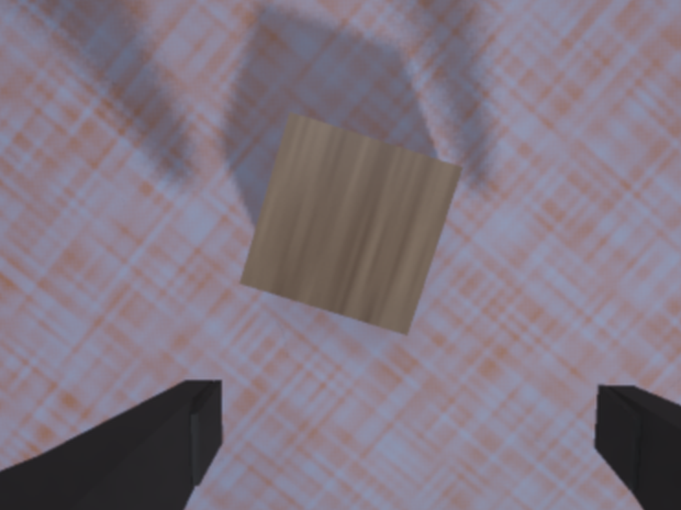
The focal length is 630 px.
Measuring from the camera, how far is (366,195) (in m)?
0.160

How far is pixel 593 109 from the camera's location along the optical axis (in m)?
0.199

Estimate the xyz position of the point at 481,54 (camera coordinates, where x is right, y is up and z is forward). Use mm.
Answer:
(46, 65, 199)

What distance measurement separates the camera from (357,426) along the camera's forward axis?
8.46 inches

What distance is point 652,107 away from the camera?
0.648 feet

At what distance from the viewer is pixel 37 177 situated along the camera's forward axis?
0.211 meters

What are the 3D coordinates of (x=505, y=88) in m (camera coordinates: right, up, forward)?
(0.054, 0.054, 0.199)

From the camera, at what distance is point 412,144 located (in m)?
0.203

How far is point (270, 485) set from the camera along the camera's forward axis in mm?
219

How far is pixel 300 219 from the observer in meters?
0.162
